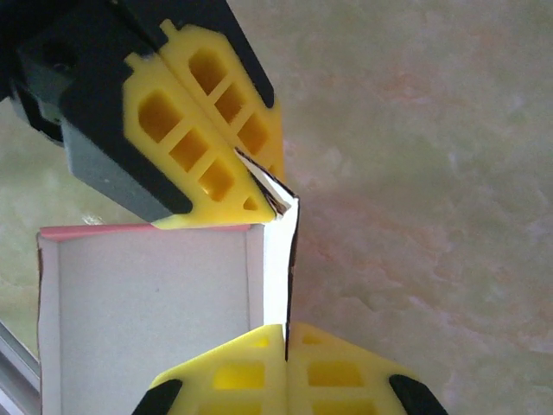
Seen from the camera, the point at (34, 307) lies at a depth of 26 cm.
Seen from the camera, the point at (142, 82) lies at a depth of 8 cm.
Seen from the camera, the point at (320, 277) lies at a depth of 25 cm.
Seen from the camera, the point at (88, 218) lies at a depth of 26 cm.
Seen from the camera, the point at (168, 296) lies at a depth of 25 cm.
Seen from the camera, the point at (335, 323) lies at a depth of 25 cm.
